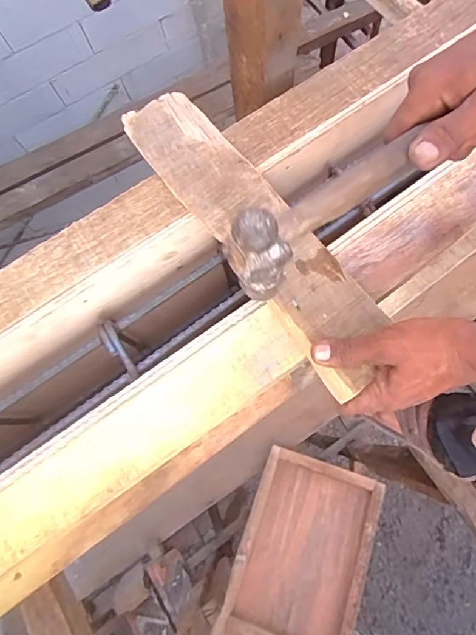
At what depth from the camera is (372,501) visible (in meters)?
1.634

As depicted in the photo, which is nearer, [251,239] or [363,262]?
[251,239]

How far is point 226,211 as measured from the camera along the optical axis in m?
0.439

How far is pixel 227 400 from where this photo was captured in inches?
16.71

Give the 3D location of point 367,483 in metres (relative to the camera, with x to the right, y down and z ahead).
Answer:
(0.437, 0.532, 1.656)

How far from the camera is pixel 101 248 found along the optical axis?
0.463 meters

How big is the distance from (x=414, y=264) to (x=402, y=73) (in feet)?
0.703

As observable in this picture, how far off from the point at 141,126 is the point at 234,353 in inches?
9.63

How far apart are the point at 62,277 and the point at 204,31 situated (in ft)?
7.378

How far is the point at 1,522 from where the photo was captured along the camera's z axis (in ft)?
1.391

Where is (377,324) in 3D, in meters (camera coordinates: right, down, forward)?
(0.120, 0.003, 0.405)

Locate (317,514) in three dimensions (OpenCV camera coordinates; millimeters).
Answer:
(281, 650, 1730)

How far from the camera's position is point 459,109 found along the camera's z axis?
11.07 inches

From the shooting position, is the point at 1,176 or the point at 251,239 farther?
the point at 1,176

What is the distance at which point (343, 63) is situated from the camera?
0.481 meters

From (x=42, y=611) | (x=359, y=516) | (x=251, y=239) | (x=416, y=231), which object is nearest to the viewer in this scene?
(x=251, y=239)

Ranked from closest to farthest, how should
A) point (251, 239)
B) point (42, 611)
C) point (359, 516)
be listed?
point (251, 239)
point (42, 611)
point (359, 516)

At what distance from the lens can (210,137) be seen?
1.522ft

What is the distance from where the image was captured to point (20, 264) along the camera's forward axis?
0.464 meters

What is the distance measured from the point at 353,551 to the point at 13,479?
4.770 ft

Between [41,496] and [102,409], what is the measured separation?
0.078 meters

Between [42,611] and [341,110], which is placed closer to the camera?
[341,110]

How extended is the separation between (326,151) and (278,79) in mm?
97
